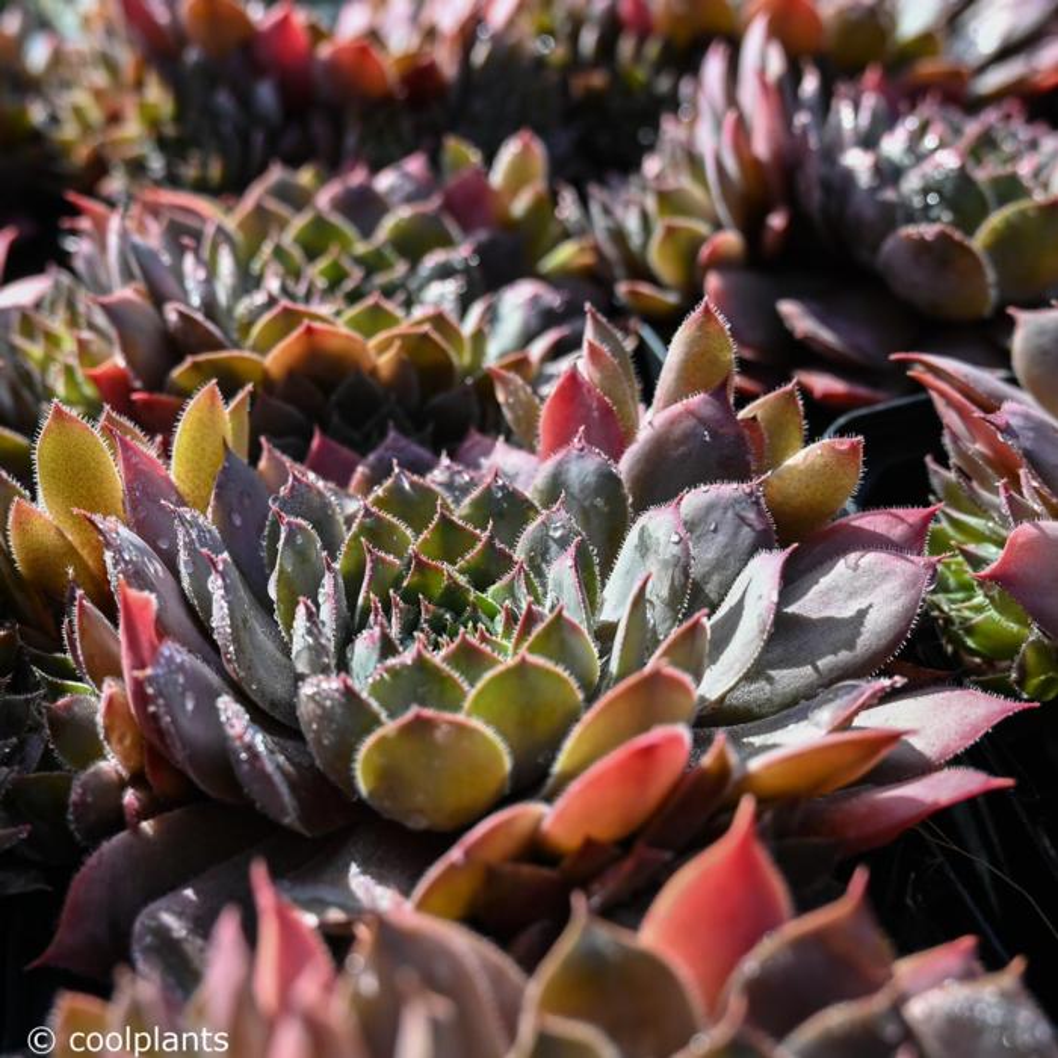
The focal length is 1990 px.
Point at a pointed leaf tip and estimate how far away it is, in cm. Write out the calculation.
Location: (696, 357)
Edge pixels: (656, 411), (720, 313)
Size in pixels = √((720 - 656)² + (411 - 313)²) = 117 px
True size ≈ 1.5 cm
Depth = focal length × true size / size in pixels = 1990 × 1.5 / 117 = 25.5 cm
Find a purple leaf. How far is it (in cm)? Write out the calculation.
Location: (139, 880)
Edge pixels: (34, 965), (239, 810)
Size in pixels = √((239 - 34)² + (965 - 810)²) = 257 px
True size ≈ 2.7 cm
Depth = focal length × true size / size in pixels = 1990 × 2.7 / 257 = 20.9 cm
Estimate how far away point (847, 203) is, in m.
0.319
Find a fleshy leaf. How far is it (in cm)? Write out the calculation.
Location: (718, 909)
Edge pixels: (683, 972), (751, 798)
Size in pixels = √((751 - 683)² + (972 - 798)²) = 187 px
True size ≈ 1.7 cm
Depth = focal length × true size / size in pixels = 1990 × 1.7 / 187 = 18.1 cm
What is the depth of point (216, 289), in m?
0.299
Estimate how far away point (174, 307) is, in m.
0.285
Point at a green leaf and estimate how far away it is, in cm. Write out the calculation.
Location: (433, 770)
Edge pixels: (357, 771), (510, 770)
Size in pixels = √((510 - 357)² + (771 - 770)²) = 153 px
True size ≈ 1.6 cm
Depth = focal length × true size / size in pixels = 1990 × 1.6 / 153 = 20.8 cm
